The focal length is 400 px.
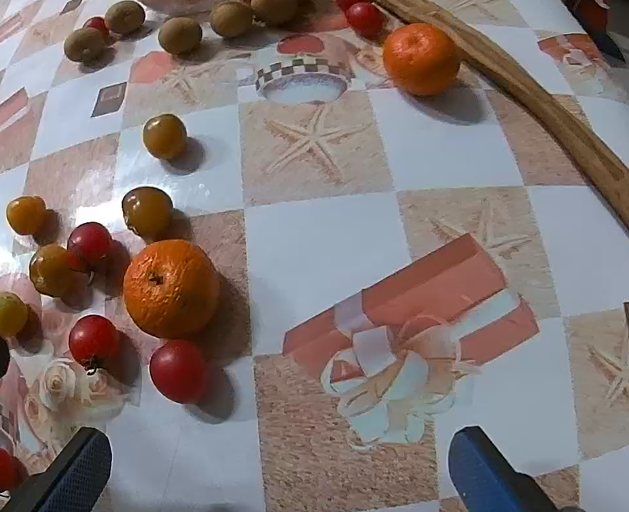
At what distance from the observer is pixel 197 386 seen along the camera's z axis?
0.132 meters

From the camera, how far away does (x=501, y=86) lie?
196 millimetres

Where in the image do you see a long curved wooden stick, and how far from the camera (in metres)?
[550,111], 0.177 metres

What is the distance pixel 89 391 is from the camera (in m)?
0.145

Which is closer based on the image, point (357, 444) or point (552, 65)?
point (357, 444)

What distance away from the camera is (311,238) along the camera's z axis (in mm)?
166

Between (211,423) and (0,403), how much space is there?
114 millimetres

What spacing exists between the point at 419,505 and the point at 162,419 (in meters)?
0.106

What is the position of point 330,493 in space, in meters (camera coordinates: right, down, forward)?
(0.007, 0.086, 0.129)

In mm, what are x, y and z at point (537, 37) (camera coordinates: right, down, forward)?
(154, -155, 216)

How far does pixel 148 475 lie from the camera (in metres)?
0.132

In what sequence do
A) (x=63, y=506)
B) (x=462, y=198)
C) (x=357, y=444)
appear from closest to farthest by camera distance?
(x=63, y=506), (x=357, y=444), (x=462, y=198)

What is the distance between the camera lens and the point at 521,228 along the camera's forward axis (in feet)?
0.544

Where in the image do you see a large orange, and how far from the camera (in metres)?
(171,288), 0.130 metres

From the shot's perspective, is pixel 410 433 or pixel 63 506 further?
pixel 410 433

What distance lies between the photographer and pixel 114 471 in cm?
13.2

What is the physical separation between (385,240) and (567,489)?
5.24 inches

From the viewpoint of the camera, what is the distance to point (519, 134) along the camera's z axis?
0.185 m

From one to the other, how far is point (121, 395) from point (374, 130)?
16.4cm
